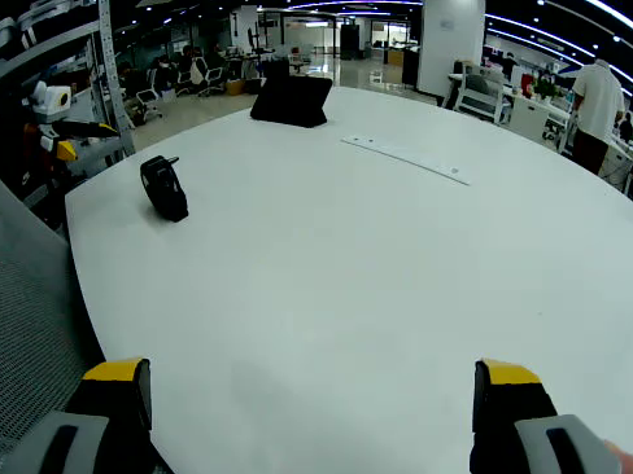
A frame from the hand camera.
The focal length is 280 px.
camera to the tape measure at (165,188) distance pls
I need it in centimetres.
35.5 centimeters.
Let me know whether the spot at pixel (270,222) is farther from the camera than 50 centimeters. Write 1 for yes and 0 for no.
0
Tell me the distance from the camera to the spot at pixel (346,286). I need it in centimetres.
29.1 centimeters.
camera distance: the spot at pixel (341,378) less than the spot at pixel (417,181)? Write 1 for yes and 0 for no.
1
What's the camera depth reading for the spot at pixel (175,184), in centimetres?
36.4 centimeters.
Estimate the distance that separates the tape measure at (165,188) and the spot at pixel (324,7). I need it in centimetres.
715.9 centimeters.
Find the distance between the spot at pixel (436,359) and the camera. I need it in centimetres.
22.1 centimeters.
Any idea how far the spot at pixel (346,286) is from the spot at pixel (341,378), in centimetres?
10.4 centimeters.
